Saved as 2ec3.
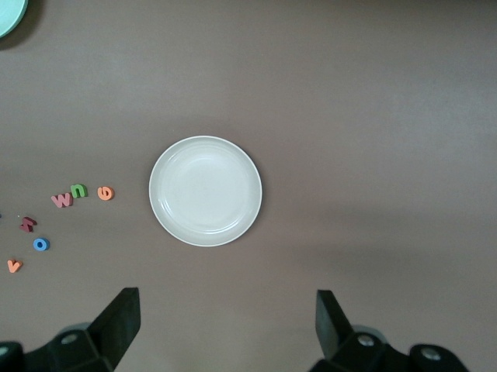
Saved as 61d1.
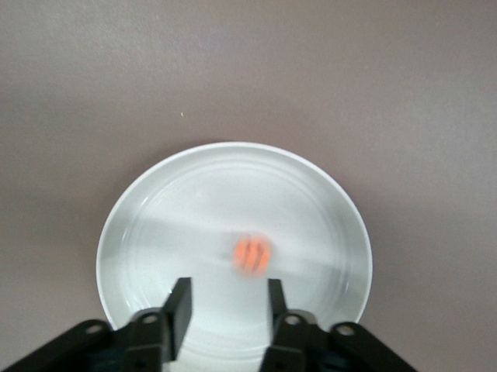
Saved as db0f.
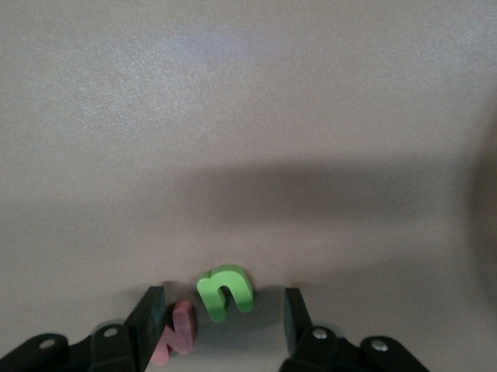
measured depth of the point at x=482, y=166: 6in
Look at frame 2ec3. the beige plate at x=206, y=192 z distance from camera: 22in
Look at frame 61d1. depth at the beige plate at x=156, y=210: 9in
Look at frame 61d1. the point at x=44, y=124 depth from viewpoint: 8in
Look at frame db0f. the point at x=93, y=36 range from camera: 6in
